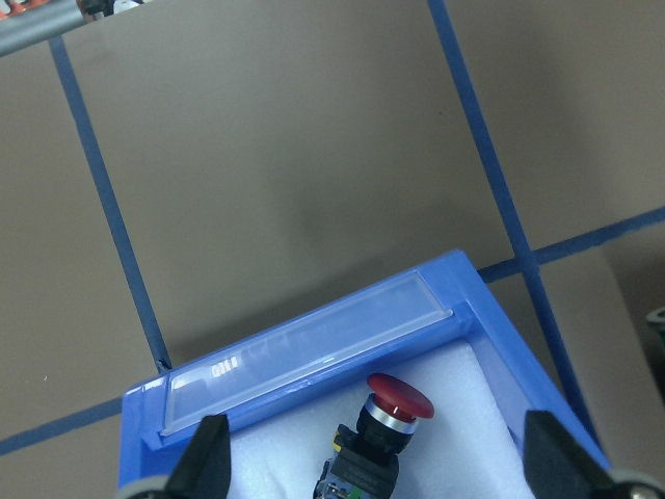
Input: Tell me the distance from the camera to the spot at (439, 197). Report lengths in millimetres. Roughly is fine.
Output: 306mm
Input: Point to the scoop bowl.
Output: No scoop bowl in view, so I can't say.
Input: How far are the spot at (175, 391) and the red mushroom-capped push-button near (387, 420) from each other? Report lengths in millimetres. Roughly is fine.
Output: 117mm
